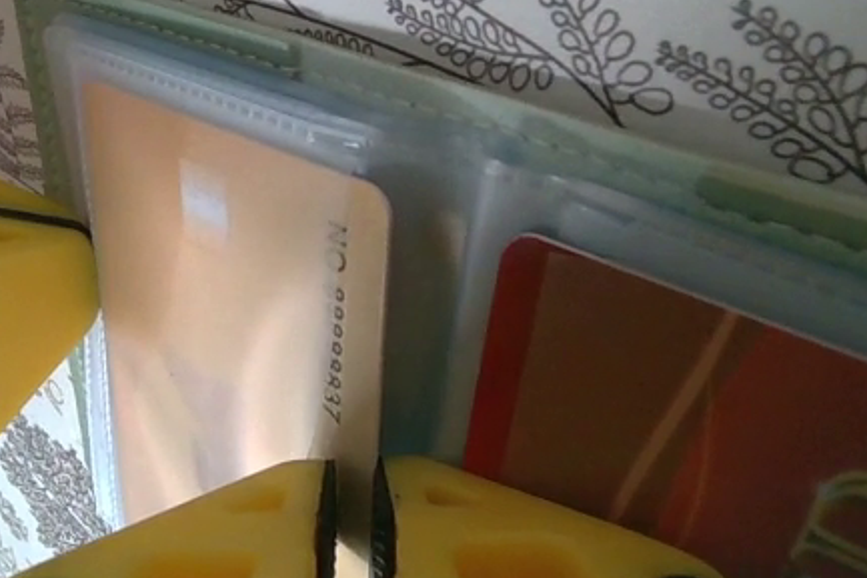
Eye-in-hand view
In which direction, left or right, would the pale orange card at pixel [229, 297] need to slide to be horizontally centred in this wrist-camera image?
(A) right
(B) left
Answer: (A)
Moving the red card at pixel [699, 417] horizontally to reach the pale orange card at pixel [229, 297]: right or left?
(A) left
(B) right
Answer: (A)
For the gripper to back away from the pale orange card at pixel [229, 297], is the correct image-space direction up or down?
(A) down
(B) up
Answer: (A)
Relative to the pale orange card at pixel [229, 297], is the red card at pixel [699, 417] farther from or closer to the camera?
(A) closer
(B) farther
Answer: (A)
